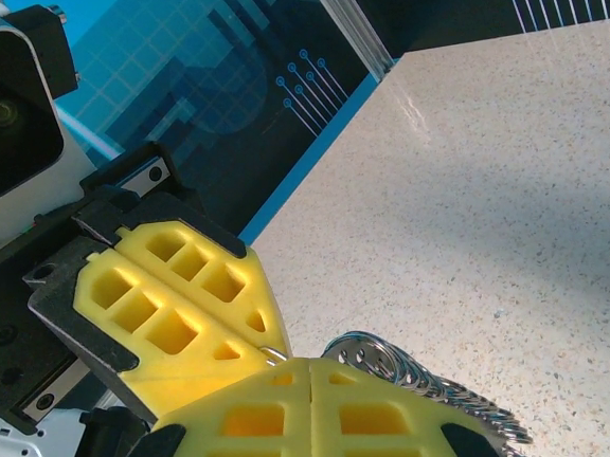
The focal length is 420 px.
**Looking at this photo, what's the depth of the point at 514,127 (centimeters)? No need to be exact.**
51 cm

**If you measured straight from the point at 418,190 to the point at 512,180 with a ruler, what would you get (centimeters)? No need to be exact.**
12 cm

**How far does the point at 418,190 lie from the point of view of this shot (centimeters)? No need to be exact.**
55 cm

**Camera-to-point at 512,180 range (centimeters)? No need to be exact.**
47 cm

**Would you say the point at 283,241 is behind the point at 25,107, depth-wise, from the camera's view? Answer yes or no.**
Yes

**Estimate depth: the point at 608,314. (in centimeters) No need to be exact.**
33 cm

